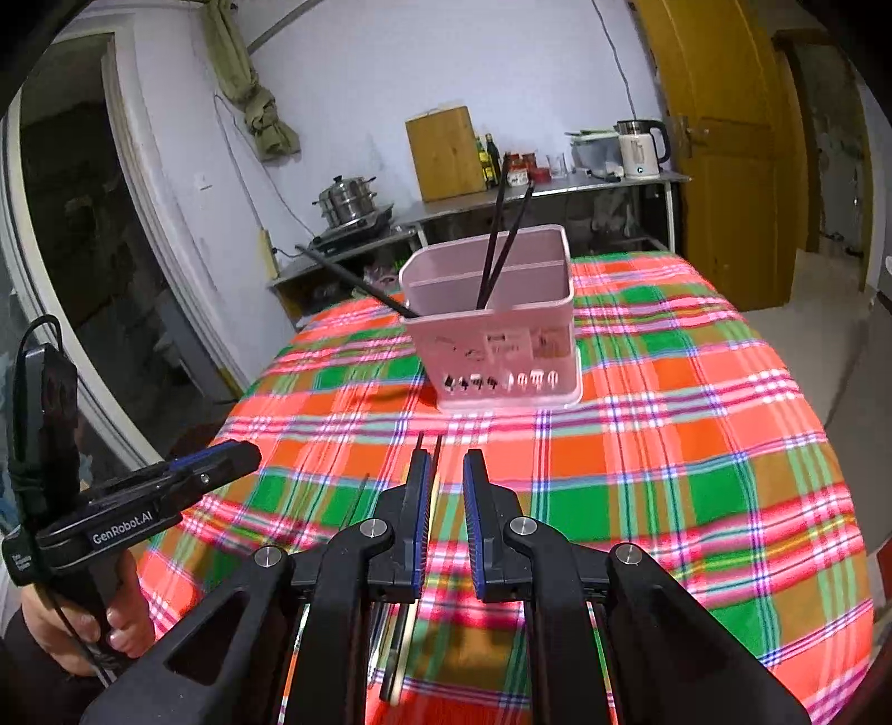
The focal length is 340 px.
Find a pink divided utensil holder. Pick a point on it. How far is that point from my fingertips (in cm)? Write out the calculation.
Where the fingertips would meet: at (446, 468), depth ≈ 12.9 cm
Pink divided utensil holder: at (512, 353), depth ≈ 28.1 cm
Forward = object depth − fingertip depth = 28.1 − 12.9 = 15.2 cm
Right of the fingertips ≈ 5.6 cm
Down from the fingertips ≈ -5.3 cm
Distance = √(forward² + right² + down²) = √(15.2² + 5.6² + (-5.3)²) = 17.0 cm
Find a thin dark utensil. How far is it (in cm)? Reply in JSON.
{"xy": [509, 242], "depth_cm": 21.1}
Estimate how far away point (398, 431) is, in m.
0.340
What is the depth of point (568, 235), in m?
1.406
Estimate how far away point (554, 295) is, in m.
0.280
